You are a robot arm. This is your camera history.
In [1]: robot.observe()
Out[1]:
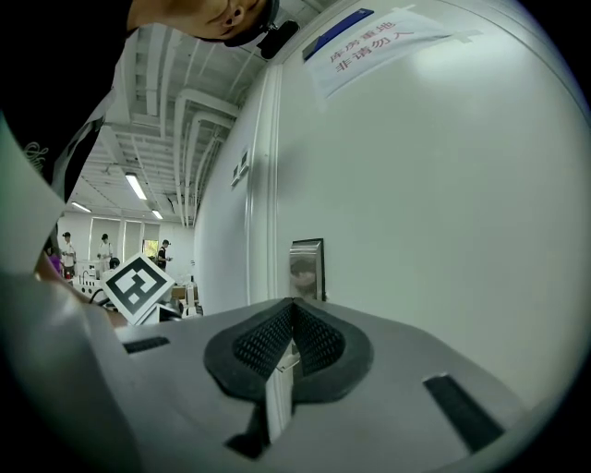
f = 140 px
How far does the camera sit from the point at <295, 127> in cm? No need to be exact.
29
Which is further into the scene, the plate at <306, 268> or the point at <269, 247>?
point at <269, 247>
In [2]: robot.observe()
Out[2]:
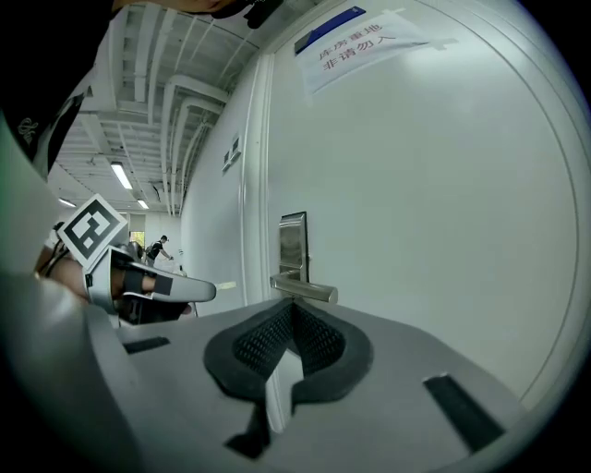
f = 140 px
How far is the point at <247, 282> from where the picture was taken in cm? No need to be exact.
38
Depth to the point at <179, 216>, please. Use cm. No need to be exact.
376
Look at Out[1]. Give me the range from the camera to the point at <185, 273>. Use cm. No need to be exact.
366
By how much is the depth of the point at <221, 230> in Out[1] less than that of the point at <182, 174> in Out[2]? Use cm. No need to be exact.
105
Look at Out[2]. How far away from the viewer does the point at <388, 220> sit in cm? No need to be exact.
17
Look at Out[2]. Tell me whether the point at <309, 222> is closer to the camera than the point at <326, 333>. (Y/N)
N
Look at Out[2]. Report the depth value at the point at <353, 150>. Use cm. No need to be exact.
19
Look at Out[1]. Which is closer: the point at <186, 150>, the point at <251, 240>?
point at <251, 240>
